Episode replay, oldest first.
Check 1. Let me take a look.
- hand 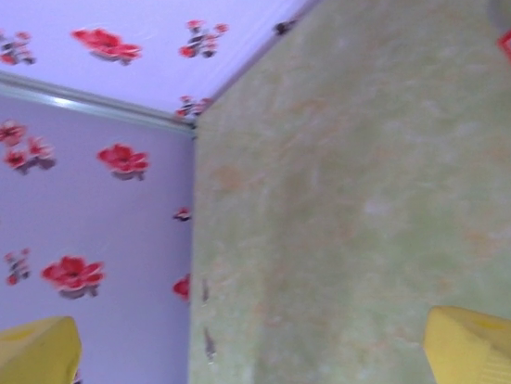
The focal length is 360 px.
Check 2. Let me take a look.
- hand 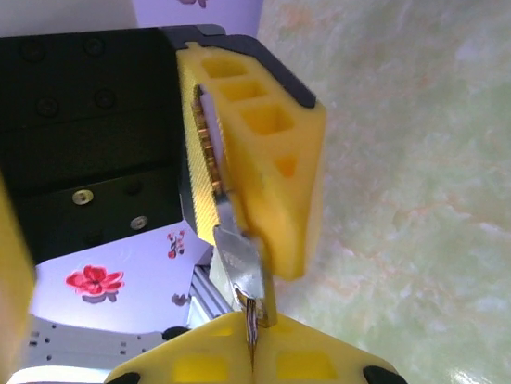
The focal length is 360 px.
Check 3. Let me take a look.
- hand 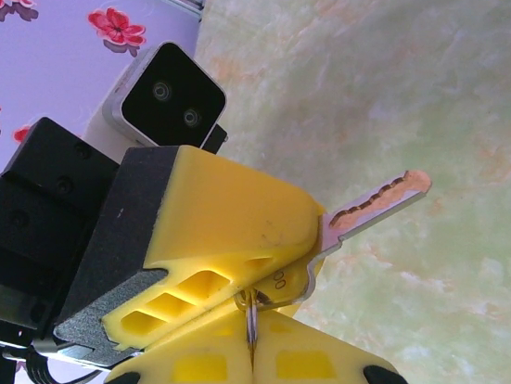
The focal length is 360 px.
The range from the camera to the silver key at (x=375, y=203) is 85 mm.
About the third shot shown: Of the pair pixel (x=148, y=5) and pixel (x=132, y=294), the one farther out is pixel (x=148, y=5).
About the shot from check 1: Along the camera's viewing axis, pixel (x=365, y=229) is 395 mm out.
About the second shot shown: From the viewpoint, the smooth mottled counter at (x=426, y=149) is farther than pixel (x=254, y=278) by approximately 254 mm.
